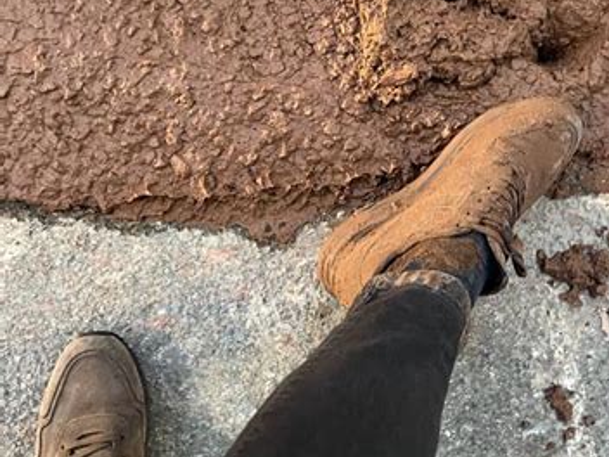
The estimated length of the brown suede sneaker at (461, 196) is 27 centimeters.
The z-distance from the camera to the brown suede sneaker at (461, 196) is 114 centimeters.
